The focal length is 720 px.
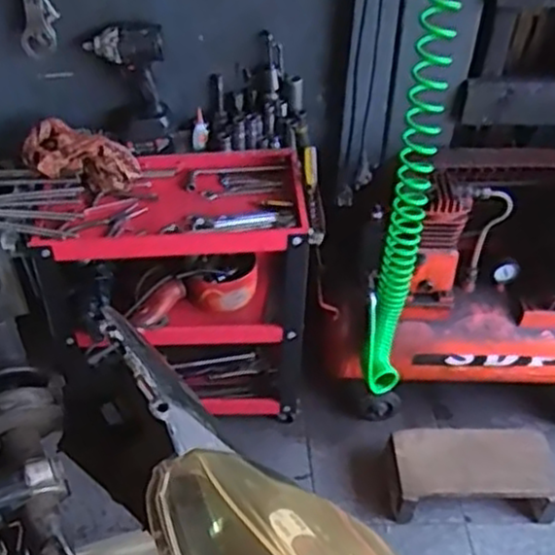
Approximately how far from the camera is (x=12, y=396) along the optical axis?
14.55 inches

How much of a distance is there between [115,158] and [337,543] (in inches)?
41.03

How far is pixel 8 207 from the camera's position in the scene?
1.278 meters

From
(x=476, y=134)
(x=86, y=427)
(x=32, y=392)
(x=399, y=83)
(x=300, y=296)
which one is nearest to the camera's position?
(x=32, y=392)

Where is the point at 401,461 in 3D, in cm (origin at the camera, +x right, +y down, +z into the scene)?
(23.9, 35.9, 141.0)

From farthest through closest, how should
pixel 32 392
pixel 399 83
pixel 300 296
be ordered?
1. pixel 300 296
2. pixel 399 83
3. pixel 32 392

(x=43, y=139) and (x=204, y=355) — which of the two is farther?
(x=204, y=355)

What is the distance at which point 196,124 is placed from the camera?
139.1 cm

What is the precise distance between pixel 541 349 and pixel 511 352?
2.21 inches

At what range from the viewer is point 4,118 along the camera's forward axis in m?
1.384

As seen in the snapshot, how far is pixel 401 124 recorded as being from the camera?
123.1 centimetres

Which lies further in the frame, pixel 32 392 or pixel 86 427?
pixel 86 427

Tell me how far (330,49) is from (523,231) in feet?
1.649

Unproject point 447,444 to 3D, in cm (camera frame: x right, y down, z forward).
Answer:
(33.4, 33.5, 145.6)

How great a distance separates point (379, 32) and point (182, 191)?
0.436 m

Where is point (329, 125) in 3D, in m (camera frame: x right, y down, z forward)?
(0.096, -0.287, 1.429)

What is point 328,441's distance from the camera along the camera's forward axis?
5.102 feet

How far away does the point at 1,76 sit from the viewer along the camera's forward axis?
4.334 feet

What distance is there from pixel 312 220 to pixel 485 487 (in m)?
0.608

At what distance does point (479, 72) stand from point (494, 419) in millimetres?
718

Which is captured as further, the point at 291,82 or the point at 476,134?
the point at 476,134

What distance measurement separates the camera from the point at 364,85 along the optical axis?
1.268 metres

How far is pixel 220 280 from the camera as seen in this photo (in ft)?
4.660
